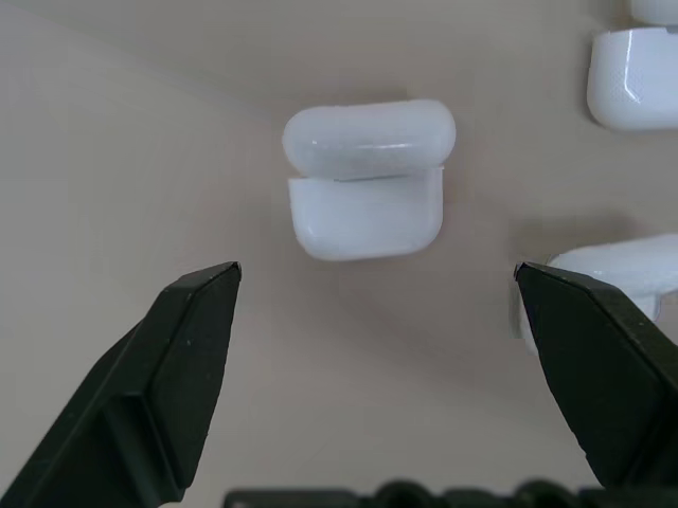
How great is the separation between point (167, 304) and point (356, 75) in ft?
0.297

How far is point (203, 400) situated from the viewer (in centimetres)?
7.6

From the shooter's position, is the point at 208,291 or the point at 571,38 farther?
the point at 571,38

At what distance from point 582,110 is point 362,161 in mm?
79

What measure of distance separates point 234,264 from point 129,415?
45 millimetres

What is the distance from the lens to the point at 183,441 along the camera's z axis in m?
0.068

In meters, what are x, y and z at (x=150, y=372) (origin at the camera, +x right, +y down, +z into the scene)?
(-0.027, 0.017, 0.061)

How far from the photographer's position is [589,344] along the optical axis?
0.241 feet

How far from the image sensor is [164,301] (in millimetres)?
73

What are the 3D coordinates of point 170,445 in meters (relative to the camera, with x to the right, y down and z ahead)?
(-0.026, 0.029, 0.064)

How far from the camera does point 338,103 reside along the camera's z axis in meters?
0.127

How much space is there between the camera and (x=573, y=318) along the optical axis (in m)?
0.078

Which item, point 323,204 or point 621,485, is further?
point 323,204

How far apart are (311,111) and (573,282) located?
3.03 inches

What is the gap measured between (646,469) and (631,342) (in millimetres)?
19

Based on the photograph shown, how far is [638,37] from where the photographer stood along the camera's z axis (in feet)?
0.381

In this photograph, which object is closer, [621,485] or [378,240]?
[621,485]

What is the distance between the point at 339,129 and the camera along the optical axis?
0.109 meters

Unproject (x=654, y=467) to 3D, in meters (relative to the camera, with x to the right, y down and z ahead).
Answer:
(0.047, 0.031, 0.061)

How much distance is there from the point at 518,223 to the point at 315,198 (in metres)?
0.070

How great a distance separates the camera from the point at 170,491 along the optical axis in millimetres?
68
